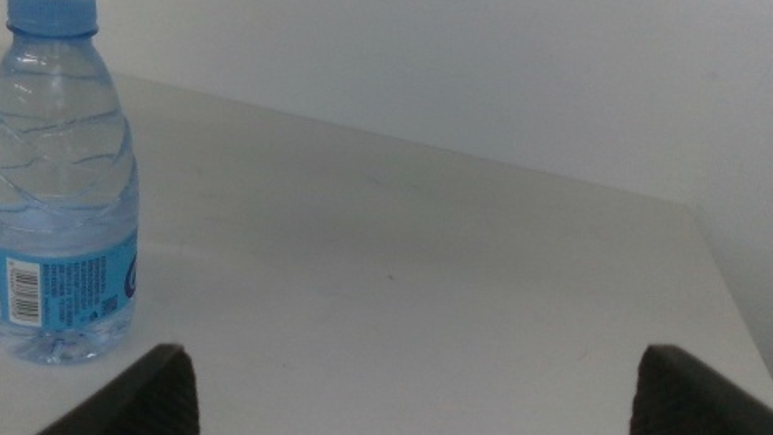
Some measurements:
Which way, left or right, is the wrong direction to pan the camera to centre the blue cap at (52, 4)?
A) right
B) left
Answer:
A
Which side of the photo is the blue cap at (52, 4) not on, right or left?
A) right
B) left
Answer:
A
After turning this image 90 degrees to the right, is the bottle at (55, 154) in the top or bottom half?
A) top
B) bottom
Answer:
A
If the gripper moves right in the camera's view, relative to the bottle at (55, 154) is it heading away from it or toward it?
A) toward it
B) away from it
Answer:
B
